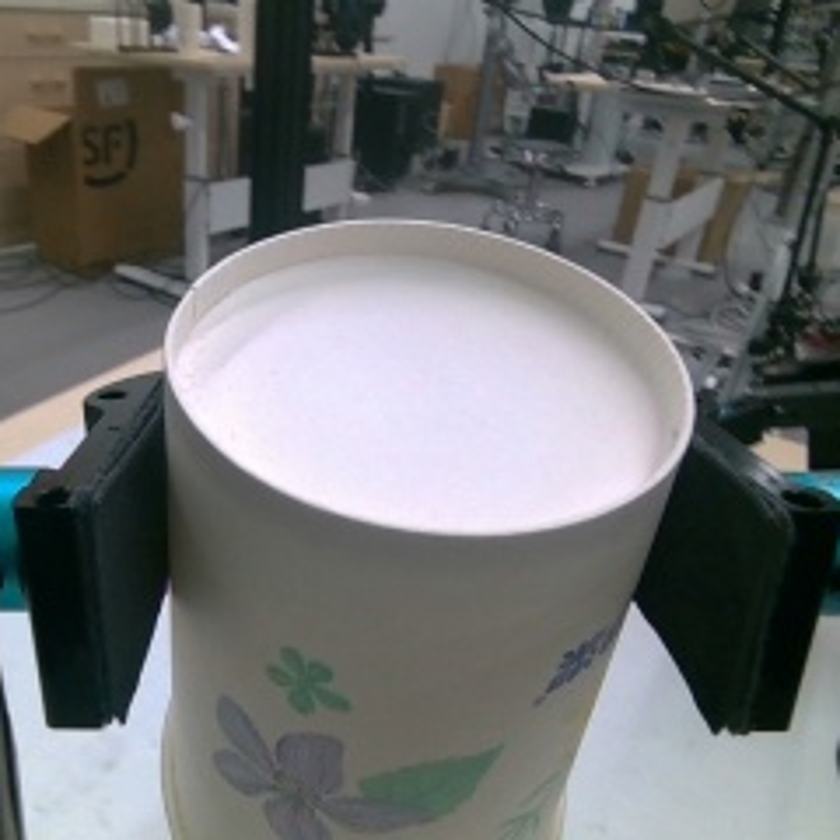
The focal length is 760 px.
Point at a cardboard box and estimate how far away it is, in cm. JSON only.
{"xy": [103, 145], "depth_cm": 249.1}
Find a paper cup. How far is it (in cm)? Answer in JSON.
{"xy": [432, 393], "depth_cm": 8.8}
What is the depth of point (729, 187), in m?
3.131
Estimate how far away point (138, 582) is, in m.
0.087
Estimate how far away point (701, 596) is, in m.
0.087
